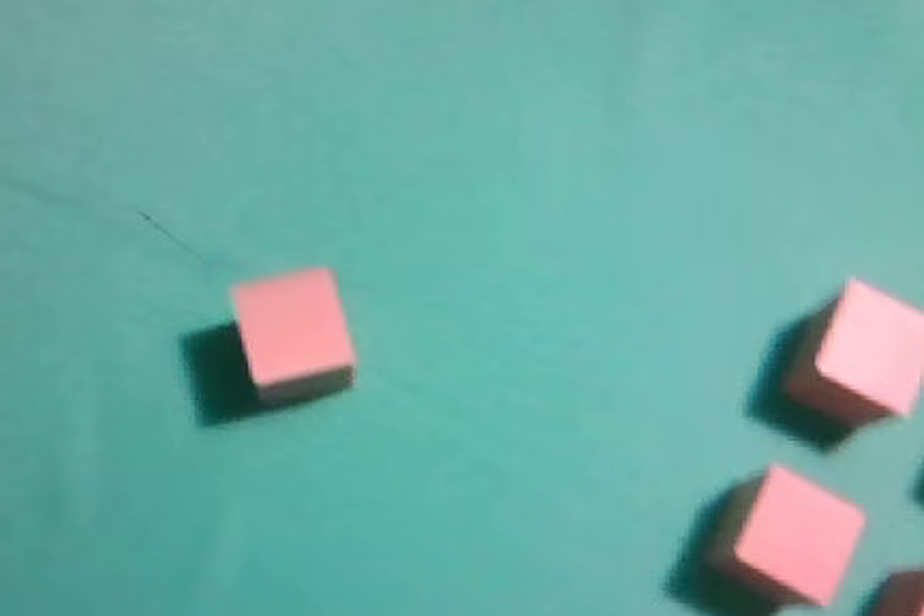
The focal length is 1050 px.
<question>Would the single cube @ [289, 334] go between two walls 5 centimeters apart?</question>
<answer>yes</answer>
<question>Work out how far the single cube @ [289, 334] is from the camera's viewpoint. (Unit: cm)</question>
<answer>31.1 centimeters.</answer>
